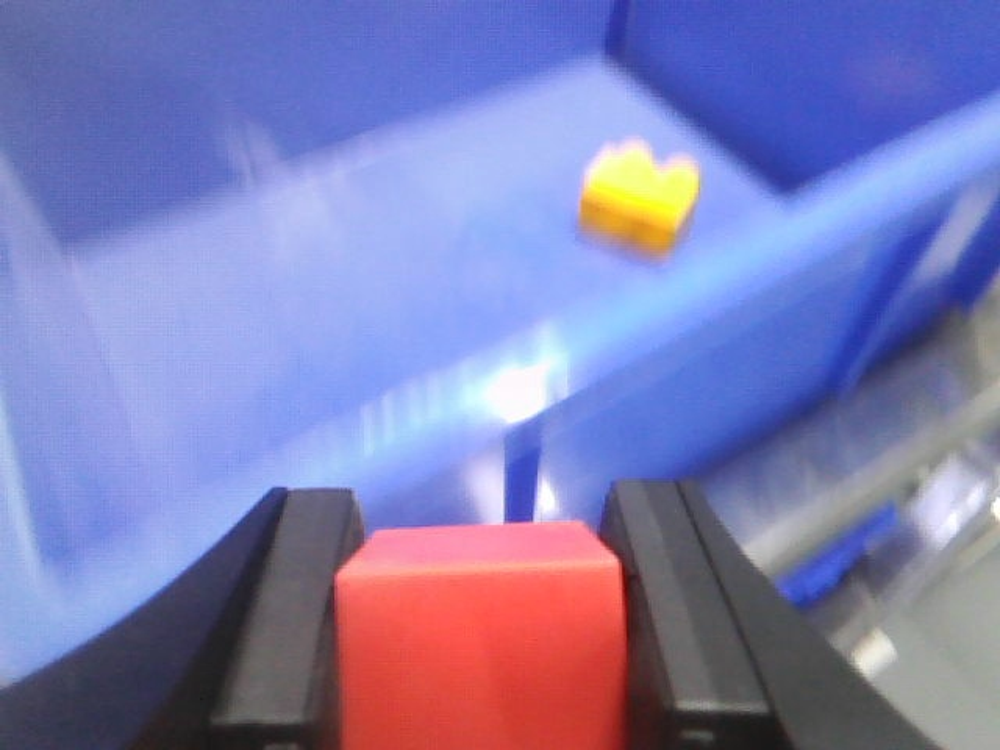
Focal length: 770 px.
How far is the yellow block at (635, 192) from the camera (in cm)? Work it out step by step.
Actual size ≈ 6.3 cm
Edge pixels: (587, 174), (690, 213)
Size in pixels = √((690 − 587)² + (213 − 174)²) = 110 px
Distance from the camera = focal length × actual size / size in pixels = 770 × 6.3 / 110 = 44.1 cm
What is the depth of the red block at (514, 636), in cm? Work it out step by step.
Actual size ≈ 3.4 cm
Edge pixels: (338, 636), (624, 636)
Size in pixels = 624 − 338 = 286 px
Distance from the camera = focal length × actual size / size in pixels = 770 × 3.4 / 286 = 9.2 cm
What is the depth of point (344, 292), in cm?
44.5
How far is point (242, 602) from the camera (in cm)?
8.8
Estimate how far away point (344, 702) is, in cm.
9.2
